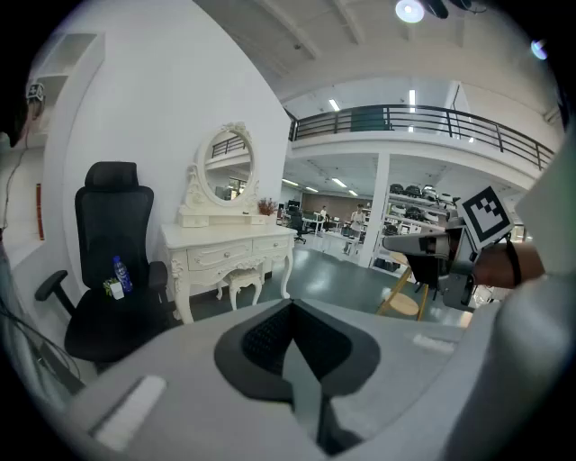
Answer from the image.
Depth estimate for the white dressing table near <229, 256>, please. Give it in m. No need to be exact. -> 0.7 m
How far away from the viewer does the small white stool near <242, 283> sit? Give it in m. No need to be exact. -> 1.0 m
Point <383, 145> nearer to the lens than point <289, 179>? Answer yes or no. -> yes
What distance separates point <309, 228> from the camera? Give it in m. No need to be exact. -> 5.2 m
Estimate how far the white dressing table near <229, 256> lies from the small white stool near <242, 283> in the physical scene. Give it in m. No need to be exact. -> 0.4 m
